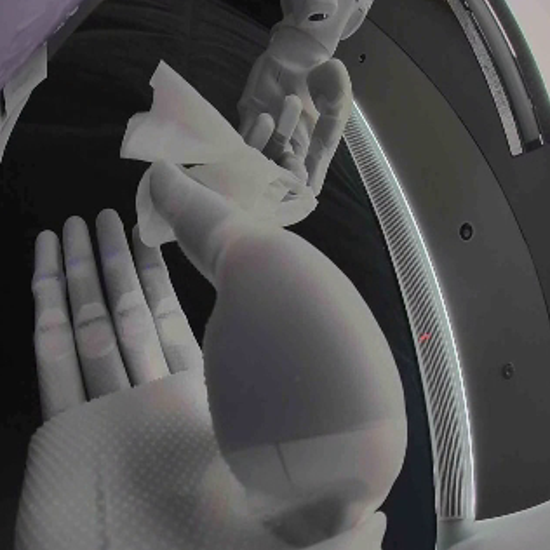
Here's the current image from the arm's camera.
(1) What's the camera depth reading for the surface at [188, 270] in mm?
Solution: 542 mm.
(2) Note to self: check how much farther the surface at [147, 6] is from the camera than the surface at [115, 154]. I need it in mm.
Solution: 387 mm.
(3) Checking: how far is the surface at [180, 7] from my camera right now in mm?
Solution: 1105 mm.
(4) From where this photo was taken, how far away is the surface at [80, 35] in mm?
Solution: 539 mm.
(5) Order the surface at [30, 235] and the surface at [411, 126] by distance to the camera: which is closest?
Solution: The surface at [30, 235].
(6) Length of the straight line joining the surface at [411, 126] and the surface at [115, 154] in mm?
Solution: 1693 mm.
